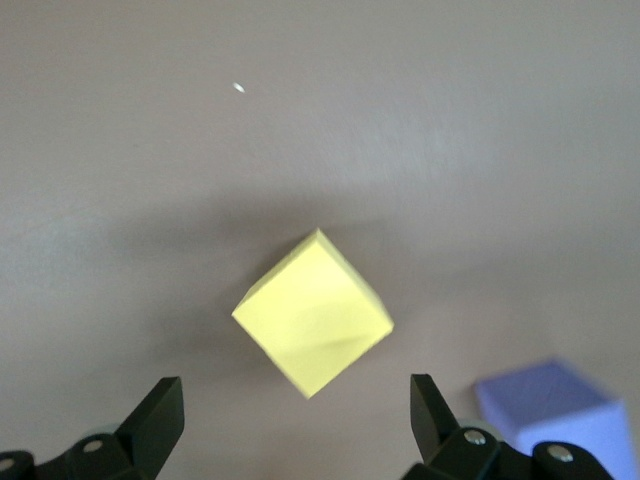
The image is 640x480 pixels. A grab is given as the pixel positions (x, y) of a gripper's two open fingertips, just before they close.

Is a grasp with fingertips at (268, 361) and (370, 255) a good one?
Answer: Yes

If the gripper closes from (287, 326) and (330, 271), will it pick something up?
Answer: No

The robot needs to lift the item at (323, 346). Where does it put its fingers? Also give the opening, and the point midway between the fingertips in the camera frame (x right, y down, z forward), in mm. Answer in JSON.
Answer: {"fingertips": [[267, 245], [362, 357]], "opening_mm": 89, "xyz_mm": [-4, 36, 232]}

